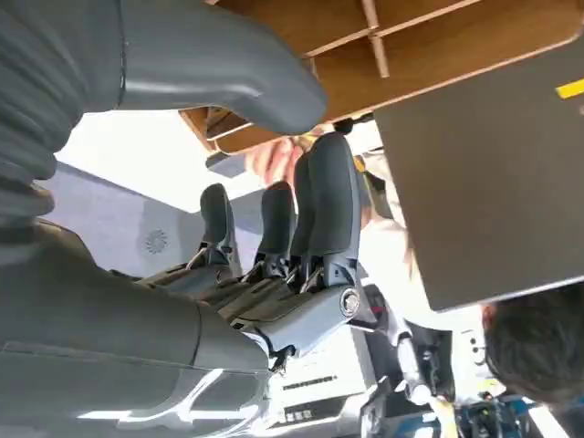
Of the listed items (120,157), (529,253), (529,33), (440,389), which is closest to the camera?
(529,33)

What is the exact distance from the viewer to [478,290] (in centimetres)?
24.9

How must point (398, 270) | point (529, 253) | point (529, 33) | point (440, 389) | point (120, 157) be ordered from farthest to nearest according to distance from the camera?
point (440, 389), point (398, 270), point (120, 157), point (529, 253), point (529, 33)

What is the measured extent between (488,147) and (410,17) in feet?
0.532

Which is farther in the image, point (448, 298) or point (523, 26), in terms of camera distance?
point (448, 298)

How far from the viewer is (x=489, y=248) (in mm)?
258

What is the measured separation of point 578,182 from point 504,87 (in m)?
0.102

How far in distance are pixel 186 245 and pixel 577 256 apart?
1481 millimetres

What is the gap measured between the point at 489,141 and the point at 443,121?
0.041m

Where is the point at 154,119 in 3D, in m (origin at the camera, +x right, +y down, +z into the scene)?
(-0.139, -0.102, 0.415)

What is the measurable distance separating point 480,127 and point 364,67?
0.152 meters

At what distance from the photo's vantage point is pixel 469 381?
1.704m

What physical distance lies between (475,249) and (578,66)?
17.5cm

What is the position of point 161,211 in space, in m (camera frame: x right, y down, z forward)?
(-0.490, -0.029, 1.544)

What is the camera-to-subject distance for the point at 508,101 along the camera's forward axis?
0.992ft

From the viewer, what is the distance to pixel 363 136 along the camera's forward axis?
1.678ft

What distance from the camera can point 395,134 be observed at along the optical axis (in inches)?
12.98

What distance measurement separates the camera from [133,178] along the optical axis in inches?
20.13

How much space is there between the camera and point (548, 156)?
0.270 meters

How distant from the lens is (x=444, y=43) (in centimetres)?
18.9

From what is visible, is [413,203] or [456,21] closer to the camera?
[456,21]

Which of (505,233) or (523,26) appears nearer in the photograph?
(523,26)

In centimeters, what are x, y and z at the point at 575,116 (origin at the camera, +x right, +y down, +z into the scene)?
(21.0, -7.6, 27.6)
